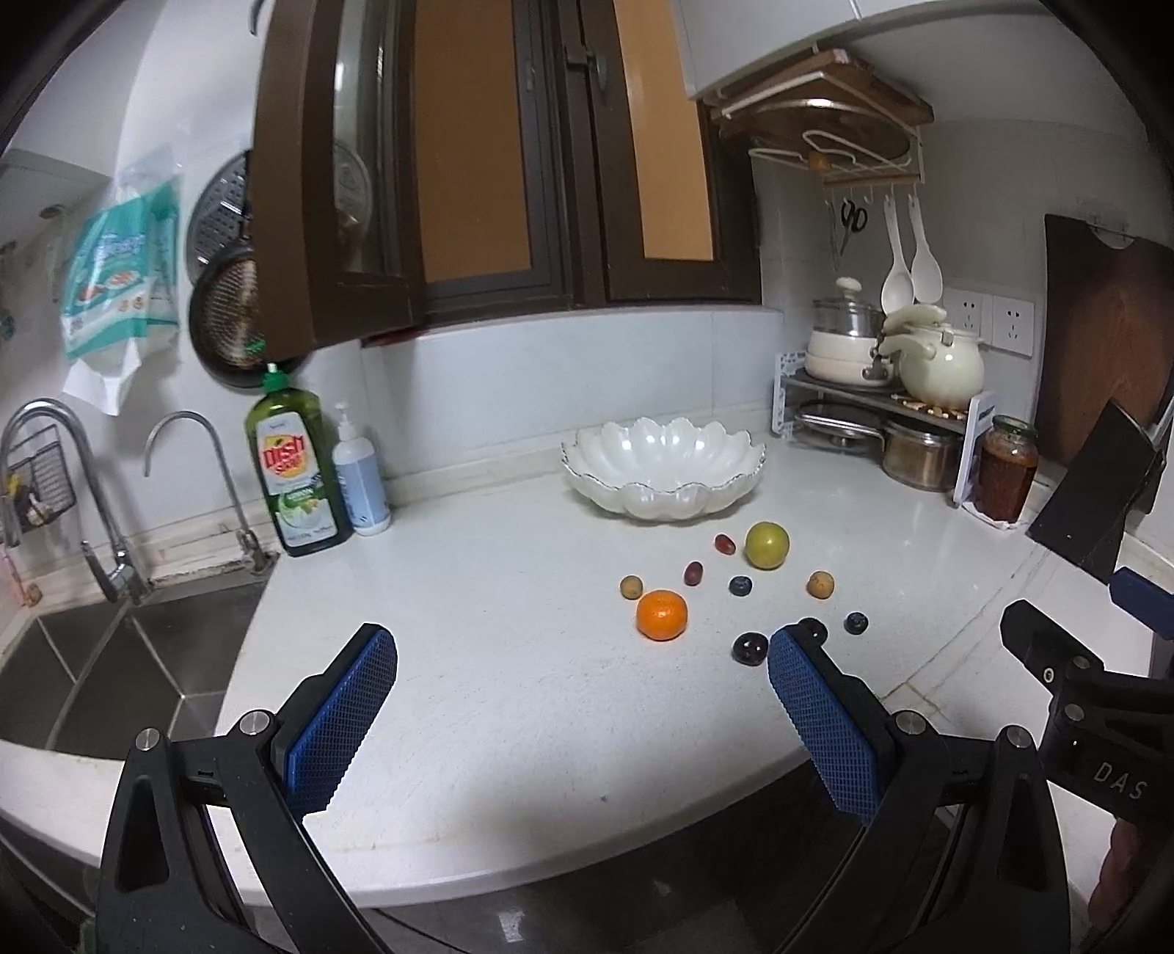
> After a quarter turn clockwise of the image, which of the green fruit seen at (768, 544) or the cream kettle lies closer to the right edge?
the cream kettle
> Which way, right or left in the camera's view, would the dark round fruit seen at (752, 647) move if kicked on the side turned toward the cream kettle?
left
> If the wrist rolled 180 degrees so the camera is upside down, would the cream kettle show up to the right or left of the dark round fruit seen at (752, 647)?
left
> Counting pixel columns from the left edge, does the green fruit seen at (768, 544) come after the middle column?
yes
